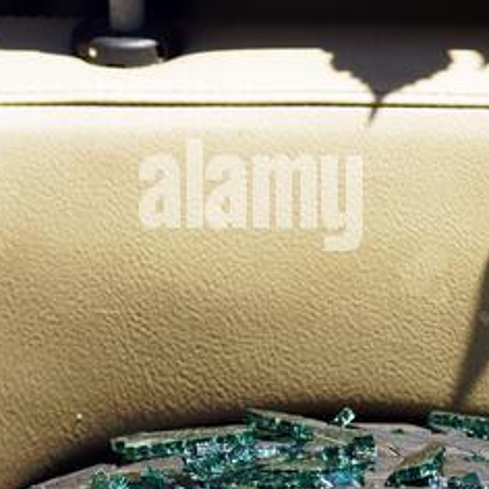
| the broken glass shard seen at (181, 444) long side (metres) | 0.06 |
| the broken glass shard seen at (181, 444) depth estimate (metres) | 1.22 |
